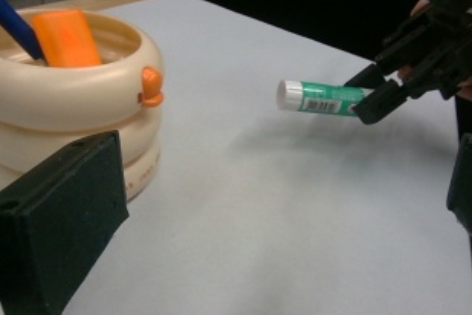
Which is closer: the stick seen at (316, 97), the small orange knob seen at (153, 86)?
That would be the small orange knob.

Determine the physical width of the stick seen at (316, 97). Report lengths in metres.
Roughly 0.024 meters.

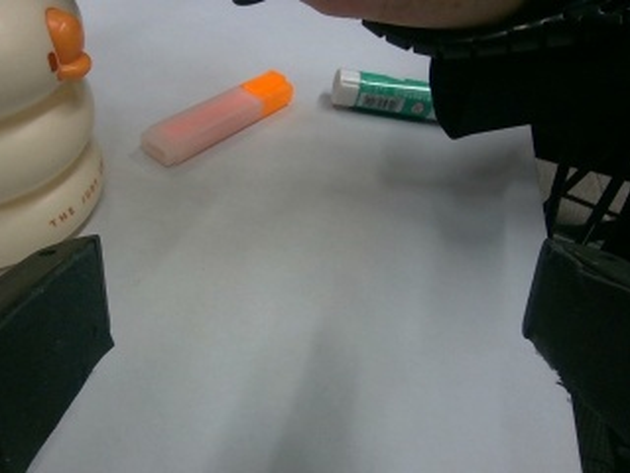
Which is closer: the small orange detail seen at (67, 46), the highlighter seen at (217, 117)?
That would be the small orange detail.

Determine the physical width of the highlighter seen at (217, 117). Report lengths in metres.
Roughly 0.026 meters.

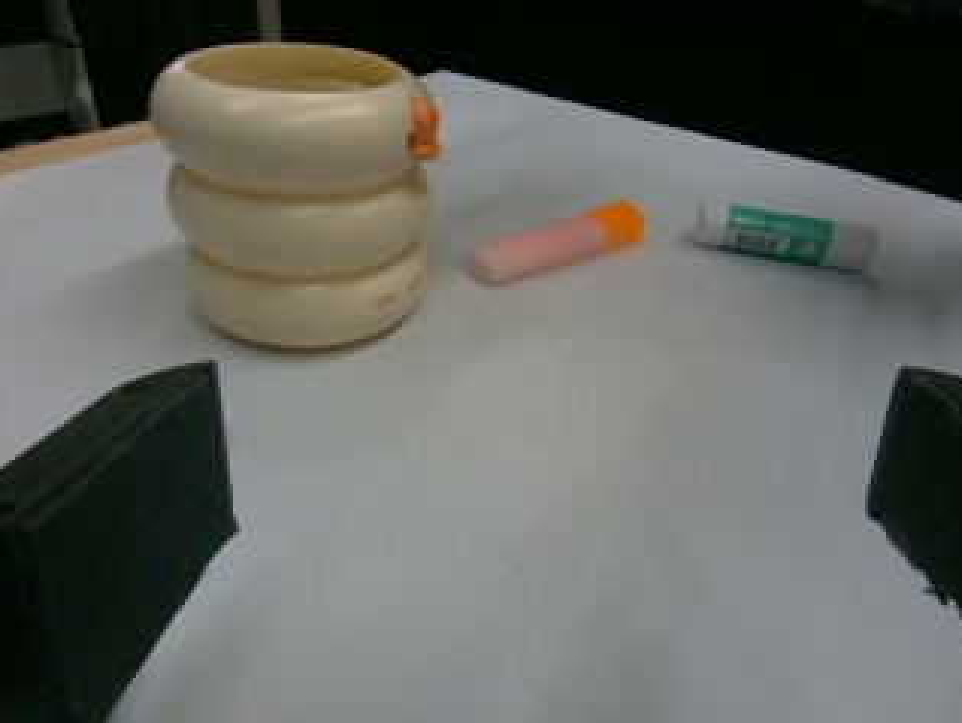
Which is closer: the cup seen at (291, 189), the orange cap seen at (615, 222)?
That would be the cup.

Determine the physical width of the cup seen at (291, 189). Report lengths in metres.
Roughly 0.095 meters.

